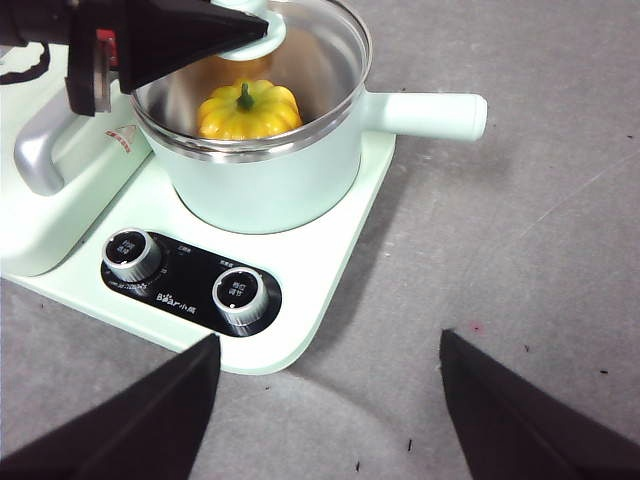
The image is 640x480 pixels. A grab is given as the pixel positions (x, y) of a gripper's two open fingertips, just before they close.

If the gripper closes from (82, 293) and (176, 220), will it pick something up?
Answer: No

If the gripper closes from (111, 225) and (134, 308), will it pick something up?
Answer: Yes

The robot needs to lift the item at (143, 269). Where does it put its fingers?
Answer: [[112, 223], [162, 299]]

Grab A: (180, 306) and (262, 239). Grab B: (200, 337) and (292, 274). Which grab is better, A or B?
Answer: B

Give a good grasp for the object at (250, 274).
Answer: [[198, 314], [283, 273]]

